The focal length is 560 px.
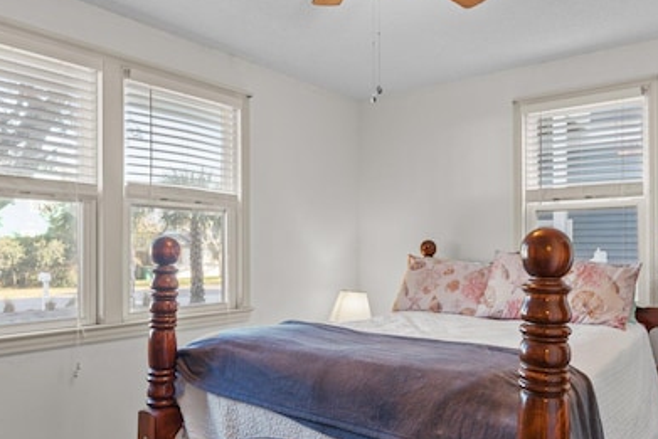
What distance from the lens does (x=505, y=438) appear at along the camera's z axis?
1.31 m

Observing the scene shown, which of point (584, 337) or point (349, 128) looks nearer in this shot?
point (584, 337)

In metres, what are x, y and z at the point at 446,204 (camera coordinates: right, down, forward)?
(0.84, -0.11, 3.94)

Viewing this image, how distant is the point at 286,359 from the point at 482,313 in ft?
5.13

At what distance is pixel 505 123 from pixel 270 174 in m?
1.60

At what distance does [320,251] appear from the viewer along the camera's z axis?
4.09 metres

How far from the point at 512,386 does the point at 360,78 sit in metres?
2.86

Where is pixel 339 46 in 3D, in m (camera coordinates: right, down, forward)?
(0.07, -1.00, 3.32)

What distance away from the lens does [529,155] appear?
3.56 meters

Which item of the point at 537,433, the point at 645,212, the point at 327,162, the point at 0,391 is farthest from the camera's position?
the point at 327,162

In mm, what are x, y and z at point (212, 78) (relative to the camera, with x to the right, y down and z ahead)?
(-672, -826, 3435)

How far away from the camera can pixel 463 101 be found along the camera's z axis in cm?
390

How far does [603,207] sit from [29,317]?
311 cm

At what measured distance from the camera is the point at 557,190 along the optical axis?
342 cm

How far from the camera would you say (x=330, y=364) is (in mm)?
1774

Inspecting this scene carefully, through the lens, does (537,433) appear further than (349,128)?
No

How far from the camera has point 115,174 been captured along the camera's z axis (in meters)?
2.96

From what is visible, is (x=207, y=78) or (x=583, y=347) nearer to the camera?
(x=583, y=347)

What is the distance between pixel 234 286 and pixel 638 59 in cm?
275

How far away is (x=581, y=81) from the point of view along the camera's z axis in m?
3.36

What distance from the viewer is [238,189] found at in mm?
3548

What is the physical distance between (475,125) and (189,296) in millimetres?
2185

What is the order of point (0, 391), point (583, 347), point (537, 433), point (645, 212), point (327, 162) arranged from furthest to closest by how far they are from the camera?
point (327, 162) → point (645, 212) → point (0, 391) → point (583, 347) → point (537, 433)
